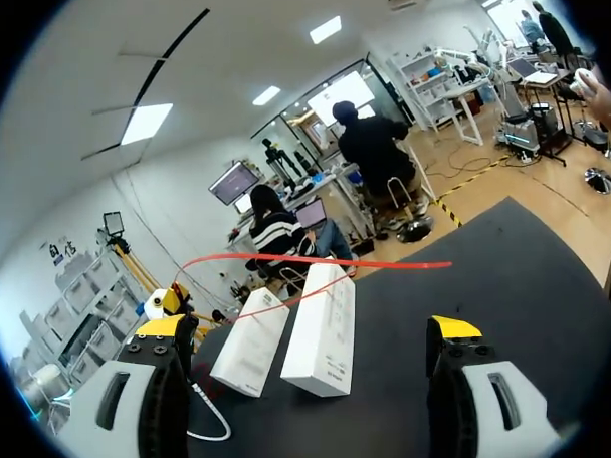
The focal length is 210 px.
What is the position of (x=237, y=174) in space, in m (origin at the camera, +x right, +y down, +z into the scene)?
(-0.824, -0.663, 2.421)

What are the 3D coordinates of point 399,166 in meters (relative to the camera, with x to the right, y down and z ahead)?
(0.663, -0.445, 1.349)

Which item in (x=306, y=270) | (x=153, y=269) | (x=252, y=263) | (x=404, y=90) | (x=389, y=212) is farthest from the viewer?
(x=404, y=90)

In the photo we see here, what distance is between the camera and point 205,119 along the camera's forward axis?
315.4 centimetres

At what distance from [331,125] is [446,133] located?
250.2 centimetres

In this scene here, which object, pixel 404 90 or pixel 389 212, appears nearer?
pixel 389 212

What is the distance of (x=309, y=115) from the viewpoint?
190.47 inches

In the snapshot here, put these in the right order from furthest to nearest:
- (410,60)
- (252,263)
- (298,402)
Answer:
1. (410,60)
2. (252,263)
3. (298,402)

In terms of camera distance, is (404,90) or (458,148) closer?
(458,148)

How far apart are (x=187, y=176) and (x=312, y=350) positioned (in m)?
3.81

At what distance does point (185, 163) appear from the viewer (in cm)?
332.7

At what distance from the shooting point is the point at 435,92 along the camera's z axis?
115.82 inches

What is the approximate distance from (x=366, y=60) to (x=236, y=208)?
5.11 metres

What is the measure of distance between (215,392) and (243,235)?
6.394 ft

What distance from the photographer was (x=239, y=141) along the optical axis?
5207 mm

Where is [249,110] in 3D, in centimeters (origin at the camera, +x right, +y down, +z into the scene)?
(-132.1, -277.3, 431.3)

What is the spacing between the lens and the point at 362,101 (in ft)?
5.84

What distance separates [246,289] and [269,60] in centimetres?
358.9

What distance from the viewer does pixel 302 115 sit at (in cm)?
523.1

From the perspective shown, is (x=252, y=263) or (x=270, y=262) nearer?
(x=270, y=262)

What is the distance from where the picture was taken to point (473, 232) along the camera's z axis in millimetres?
357

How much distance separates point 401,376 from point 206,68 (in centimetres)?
301.0

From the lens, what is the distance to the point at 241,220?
8.586ft
